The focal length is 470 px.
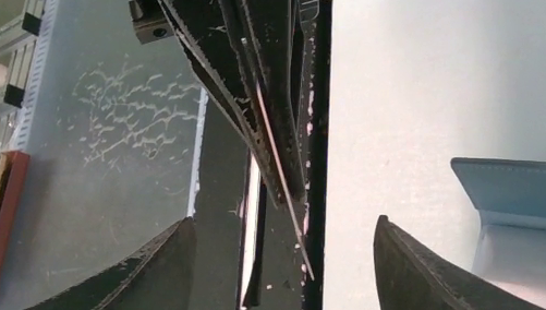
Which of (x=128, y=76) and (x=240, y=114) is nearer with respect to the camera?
(x=240, y=114)

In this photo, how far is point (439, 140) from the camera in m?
0.31

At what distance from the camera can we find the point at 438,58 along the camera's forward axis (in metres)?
0.33

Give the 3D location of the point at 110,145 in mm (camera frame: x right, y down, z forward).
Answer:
(-182, -10, 535)

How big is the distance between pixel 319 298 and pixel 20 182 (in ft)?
1.54

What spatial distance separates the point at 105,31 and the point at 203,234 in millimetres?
350

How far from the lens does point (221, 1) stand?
5.78 inches

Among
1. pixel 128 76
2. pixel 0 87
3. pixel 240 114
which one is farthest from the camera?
pixel 0 87

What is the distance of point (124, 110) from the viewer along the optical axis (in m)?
0.54

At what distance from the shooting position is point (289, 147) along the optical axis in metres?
0.16

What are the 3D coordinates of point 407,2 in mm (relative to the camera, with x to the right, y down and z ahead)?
(104, -117, 365)

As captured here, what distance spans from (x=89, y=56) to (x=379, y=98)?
429 millimetres

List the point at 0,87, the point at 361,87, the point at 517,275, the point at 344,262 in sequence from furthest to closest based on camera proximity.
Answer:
the point at 0,87
the point at 361,87
the point at 344,262
the point at 517,275

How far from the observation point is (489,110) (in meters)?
0.30

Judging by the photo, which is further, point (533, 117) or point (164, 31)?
point (533, 117)

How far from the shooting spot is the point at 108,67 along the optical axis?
589mm

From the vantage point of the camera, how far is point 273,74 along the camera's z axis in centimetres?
15.6

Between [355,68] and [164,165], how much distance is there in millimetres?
213

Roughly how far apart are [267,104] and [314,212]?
0.21 metres

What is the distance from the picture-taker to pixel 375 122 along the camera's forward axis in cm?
34.8

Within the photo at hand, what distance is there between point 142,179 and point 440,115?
301mm

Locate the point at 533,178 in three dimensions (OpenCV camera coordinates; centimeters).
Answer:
(11.9, 1.1, 21.0)

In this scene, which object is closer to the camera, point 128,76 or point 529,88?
point 529,88
